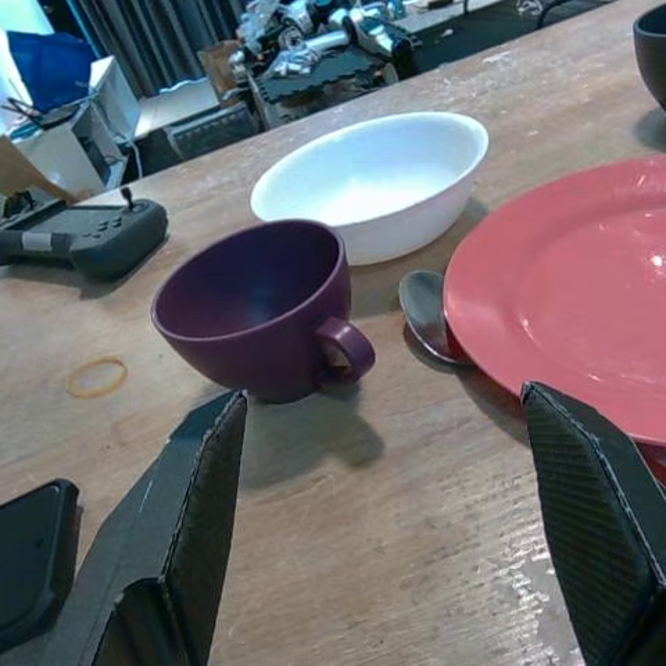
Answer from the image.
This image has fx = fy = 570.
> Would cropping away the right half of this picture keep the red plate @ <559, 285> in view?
no
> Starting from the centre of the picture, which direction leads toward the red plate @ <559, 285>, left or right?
right
